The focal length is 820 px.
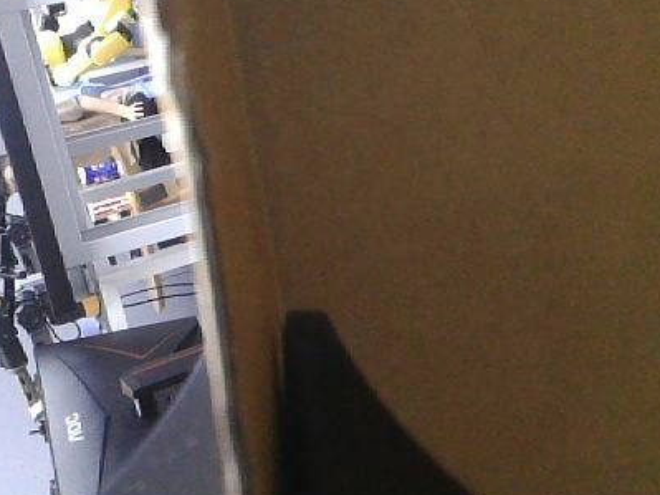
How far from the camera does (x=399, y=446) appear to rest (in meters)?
0.09

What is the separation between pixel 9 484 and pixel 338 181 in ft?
13.17

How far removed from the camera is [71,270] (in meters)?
1.88

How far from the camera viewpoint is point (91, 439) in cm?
154.3

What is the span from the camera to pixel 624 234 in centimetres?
16.2

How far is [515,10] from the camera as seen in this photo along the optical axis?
148mm

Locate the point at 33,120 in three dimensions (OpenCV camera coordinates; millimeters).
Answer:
(-632, -271, 1694)

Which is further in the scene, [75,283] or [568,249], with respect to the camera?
[75,283]

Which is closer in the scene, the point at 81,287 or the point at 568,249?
the point at 568,249

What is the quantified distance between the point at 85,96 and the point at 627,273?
394.3 centimetres

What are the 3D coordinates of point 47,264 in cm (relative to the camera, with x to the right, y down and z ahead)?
(-63.4, 3.8, 181.1)

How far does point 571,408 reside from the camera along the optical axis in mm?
170

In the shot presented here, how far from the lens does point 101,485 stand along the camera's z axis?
4.826 ft

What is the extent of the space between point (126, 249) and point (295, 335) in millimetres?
1848

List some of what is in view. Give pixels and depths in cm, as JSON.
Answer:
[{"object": "back wall", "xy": [490, 134], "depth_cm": 15.2}]

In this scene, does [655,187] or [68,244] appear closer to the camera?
[655,187]

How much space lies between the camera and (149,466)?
0.08 metres

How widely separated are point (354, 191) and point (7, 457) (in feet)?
13.49
